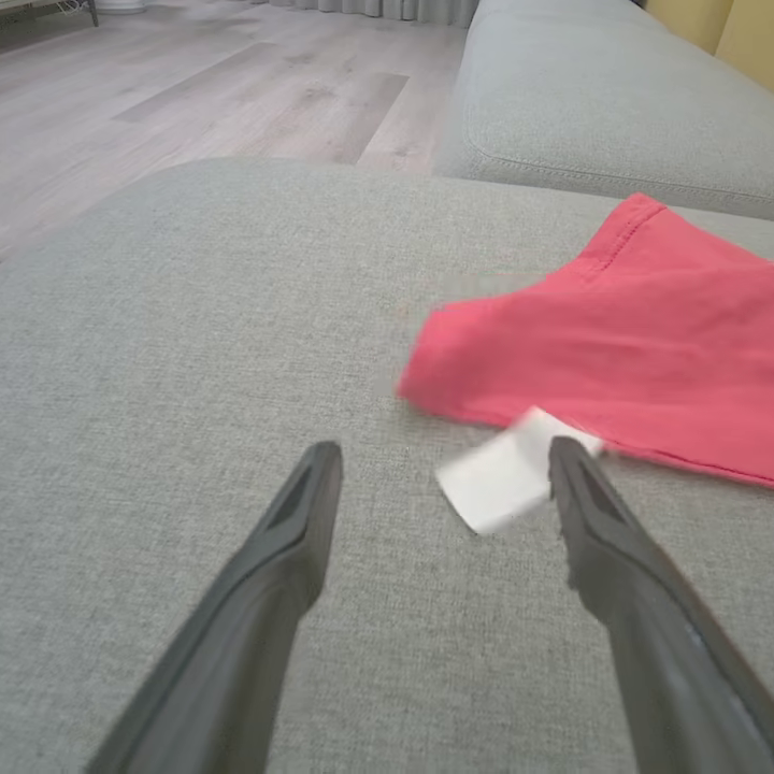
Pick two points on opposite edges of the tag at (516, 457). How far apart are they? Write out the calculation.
Physical span ~ 3.1 cm
Opposite edges: (500, 432), (544, 502)
Span in the image = sqrt((544 - 500)**2 + (502 - 432)**2) = 83 px
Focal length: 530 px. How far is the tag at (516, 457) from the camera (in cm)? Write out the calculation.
Depth = focal length * physical span / span in the image = 530 * 3.1 / 83 = 19.8 cm
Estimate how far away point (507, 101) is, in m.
0.64
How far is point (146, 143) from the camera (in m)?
1.34
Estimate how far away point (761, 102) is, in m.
0.77
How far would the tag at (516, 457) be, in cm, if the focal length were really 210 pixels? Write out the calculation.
Depth = focal length * physical span / span in the image = 210 * 3.1 / 83 = 7.8 cm
